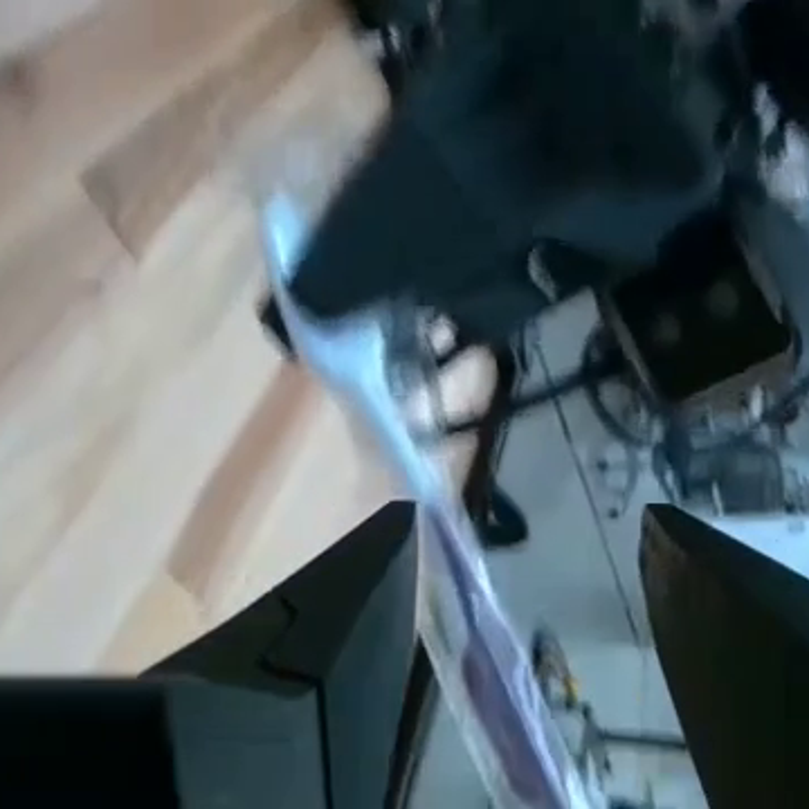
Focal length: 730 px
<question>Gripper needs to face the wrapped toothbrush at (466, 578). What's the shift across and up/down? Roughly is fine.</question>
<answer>Left: 1 centimeter, down: 1 centimeter</answer>
